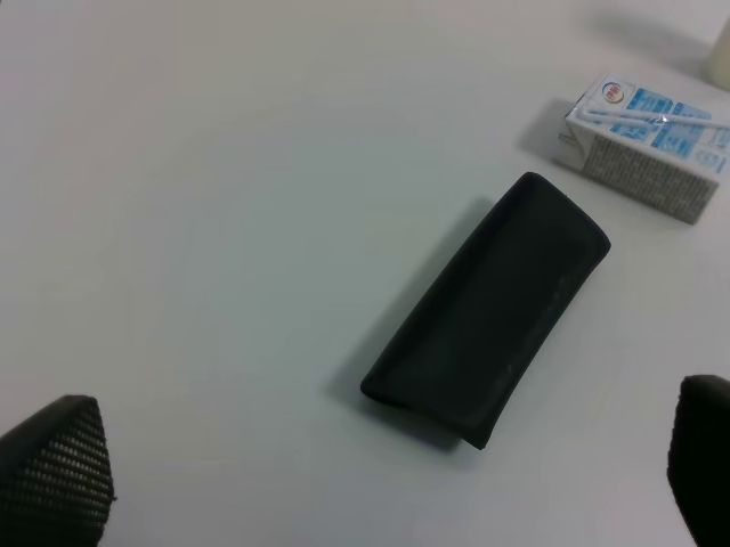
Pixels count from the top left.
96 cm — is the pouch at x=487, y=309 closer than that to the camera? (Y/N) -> Y.
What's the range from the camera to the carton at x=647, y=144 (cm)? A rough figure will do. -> 45 cm.
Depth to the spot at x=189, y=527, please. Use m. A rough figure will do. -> The spot at x=189, y=527 sits about 0.35 m away.
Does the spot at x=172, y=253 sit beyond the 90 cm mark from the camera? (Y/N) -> N.
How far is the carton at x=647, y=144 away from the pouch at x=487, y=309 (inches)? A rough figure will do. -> 7 in or so.
